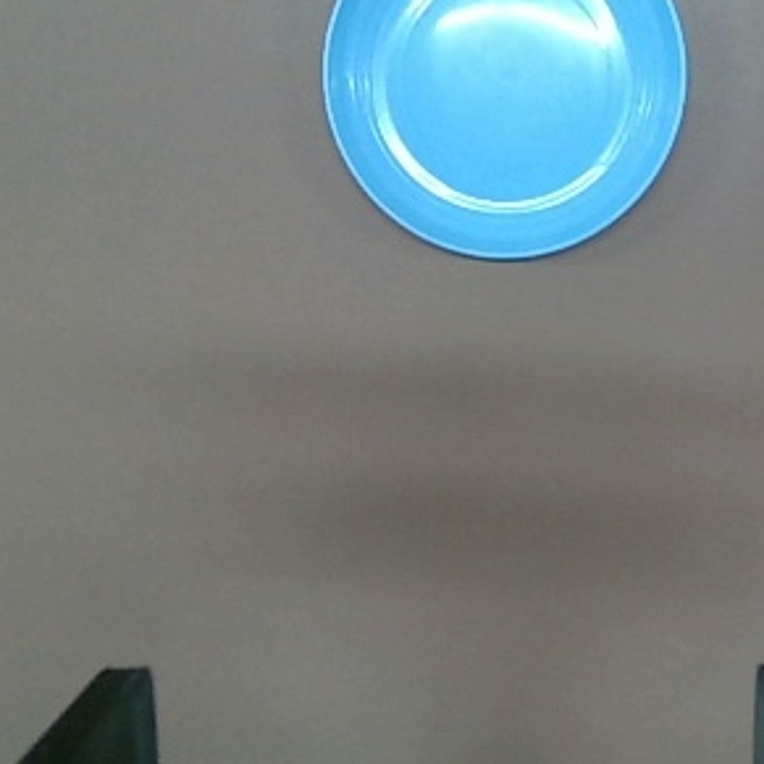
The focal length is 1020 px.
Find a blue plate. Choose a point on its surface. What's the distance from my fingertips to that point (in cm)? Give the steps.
Where the fingertips would meet: pixel (458, 687), depth: about 16.4 cm
Blue plate: pixel (505, 40), depth: about 56.6 cm
Ahead = object depth - fingertip depth = 56.6 - 16.4 = 40.2 cm
Right of the fingertips: about 0.1 cm
Down from the fingertips: about -20.8 cm
Distance = sqrt(ahead^2 + right^2 + down^2) = sqrt(40.2^2 + 0.1^2 + (-20.8)^2) = 45.3 cm
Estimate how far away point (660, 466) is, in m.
0.614
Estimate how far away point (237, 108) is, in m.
0.580
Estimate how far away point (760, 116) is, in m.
0.578
